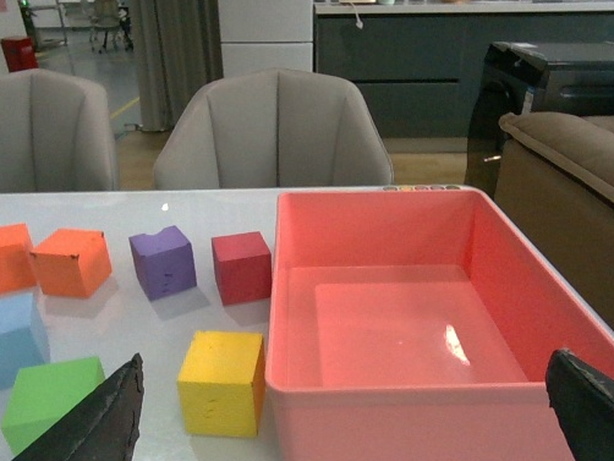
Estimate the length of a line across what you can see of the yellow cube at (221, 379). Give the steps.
Actual size ≈ 8.5 cm
Opposite edges: (221, 331), (221, 435)
Size in the image = 435 − 331 = 104 px
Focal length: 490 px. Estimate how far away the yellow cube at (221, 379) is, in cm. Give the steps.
Distance = focal length × actual size ÷ size in the image = 490 × 8.5 ÷ 104 = 40.0 cm
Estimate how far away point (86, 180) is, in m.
1.023
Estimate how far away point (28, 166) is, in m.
1.110
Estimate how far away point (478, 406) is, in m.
0.314
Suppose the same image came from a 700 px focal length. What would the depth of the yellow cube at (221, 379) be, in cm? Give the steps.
Distance = focal length × actual size ÷ size in the image = 700 × 8.5 ÷ 104 = 57.2 cm
